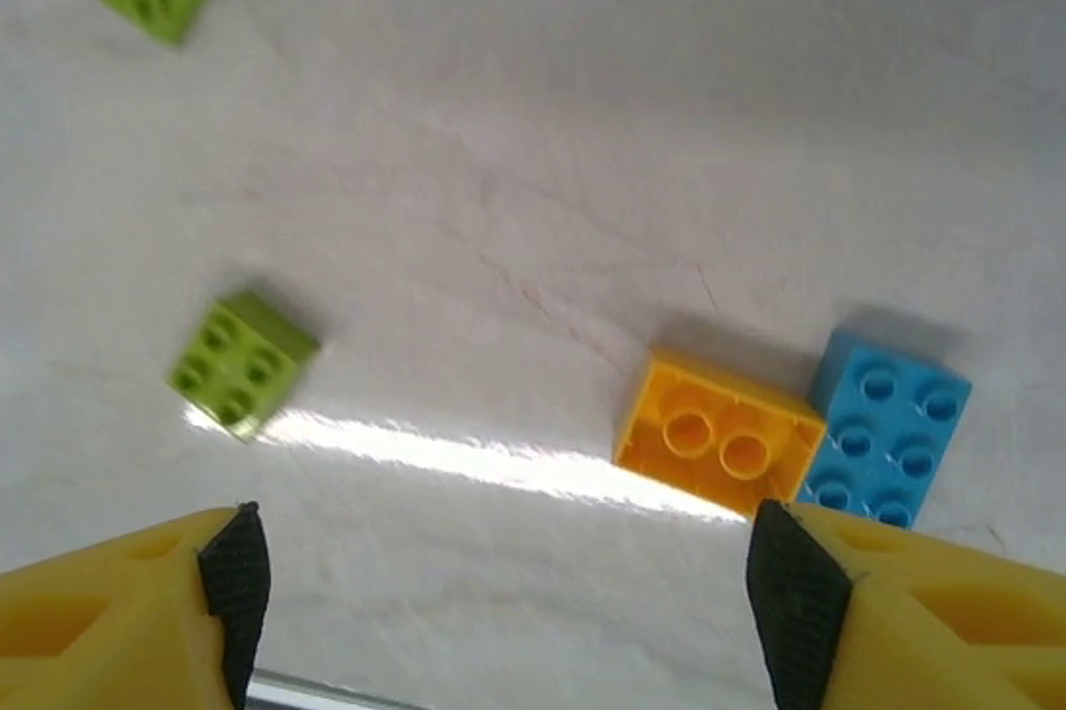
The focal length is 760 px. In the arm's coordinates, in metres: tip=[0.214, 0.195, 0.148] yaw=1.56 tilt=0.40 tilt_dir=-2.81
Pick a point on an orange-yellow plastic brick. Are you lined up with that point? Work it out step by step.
Orange-yellow plastic brick: at (720, 434)
Going straight down, the gripper lands at: (568, 338)
Error right in the picture ≈ 0.041 m
Error up in the picture ≈ -0.022 m
Picture right, in the arm's axes = (cos(yaw), sin(yaw)) = (cos(1.56), sin(1.56)) = (0.011, 1.000)
Picture up, in the arm's axes = (-sin(yaw), cos(yaw)) = (-1.000, 0.011)
Move = error right × picture right + error up × picture up = 0.041 × (0.011, 1.000) + (-0.022) × (-1.000, 0.011) = (0.022, 0.041) m
Target = tip + move = (0.214, 0.195) + (0.022, 0.041) = (0.236, 0.236) m
Length of the move = √(0.022² + 0.041²) = 0.047 m
Lined up (within 0.02 m)? 0.047 ≥ 0.02, so no
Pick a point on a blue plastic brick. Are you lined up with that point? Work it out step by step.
Blue plastic brick: at (887, 426)
Going straight down, the gripper lands at: (568, 338)
Error right in the picture ≈ 0.084 m
Error up in the picture ≈ -0.018 m
Picture right, in the arm's axes = (cos(yaw), sin(yaw)) = (cos(1.56), sin(1.56)) = (0.011, 1.000)
Picture up, in the arm's axes = (-sin(yaw), cos(yaw)) = (-1.000, 0.011)
Move = error right × picture right + error up × picture up = 0.084 × (0.011, 1.000) + (-0.018) × (-1.000, 0.011) = (0.019, 0.084) m
Target = tip + move = (0.214, 0.195) + (0.019, 0.084) = (0.233, 0.279) m
Length of the move = √(0.019² + 0.084²) = 0.086 m
Lined up (within 0.02 m)? 0.086 ≥ 0.02, so no
